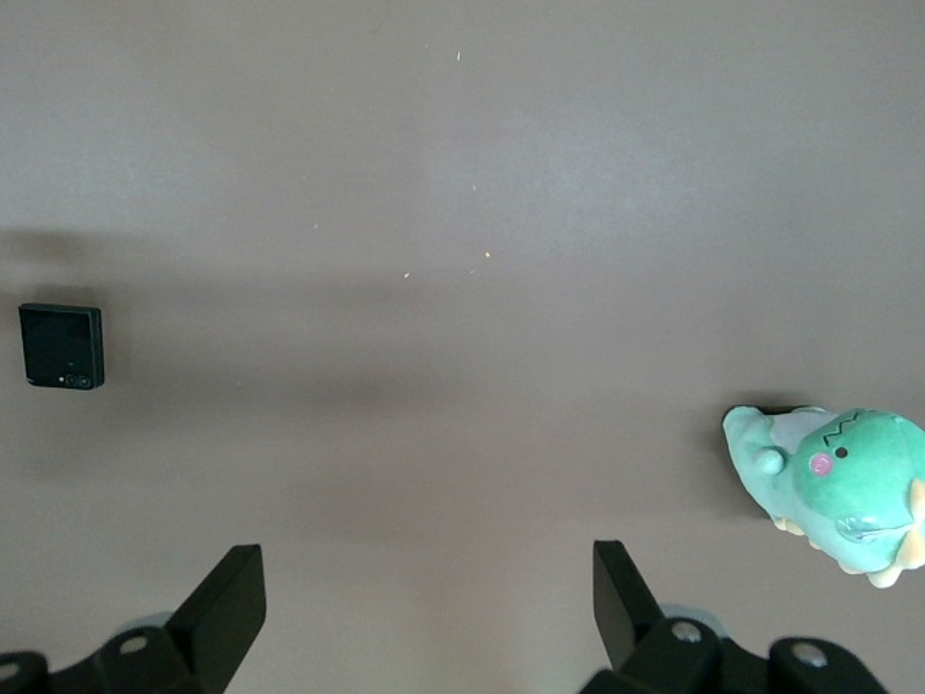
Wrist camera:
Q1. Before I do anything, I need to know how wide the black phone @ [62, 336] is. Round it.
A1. ~3 in

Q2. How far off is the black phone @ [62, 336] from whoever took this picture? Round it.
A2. ~22 in

